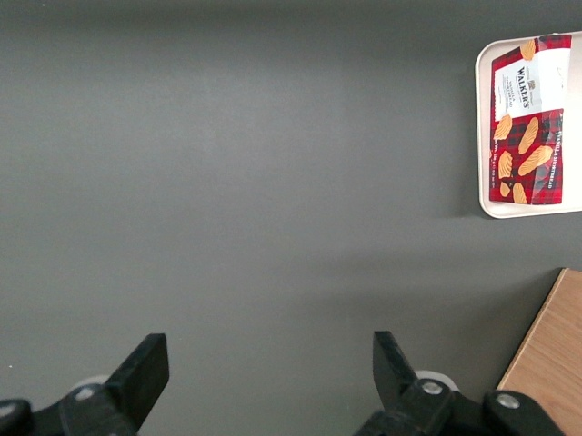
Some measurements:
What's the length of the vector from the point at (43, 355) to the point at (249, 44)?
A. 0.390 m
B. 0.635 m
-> B.
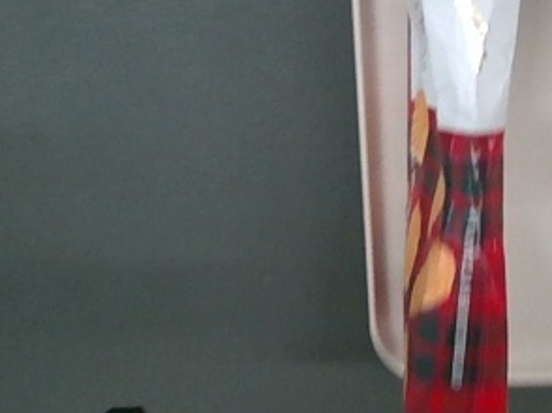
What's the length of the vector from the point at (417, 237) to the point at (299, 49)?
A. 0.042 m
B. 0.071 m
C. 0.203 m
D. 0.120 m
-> D.
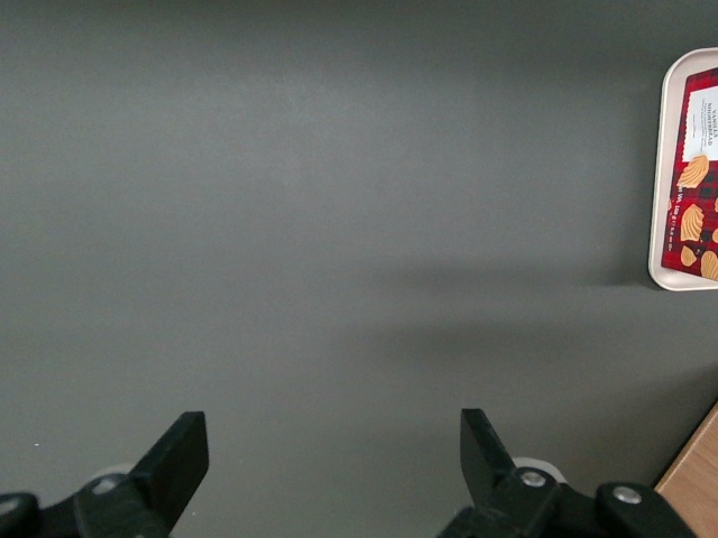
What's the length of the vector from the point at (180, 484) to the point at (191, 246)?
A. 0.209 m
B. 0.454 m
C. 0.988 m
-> B.
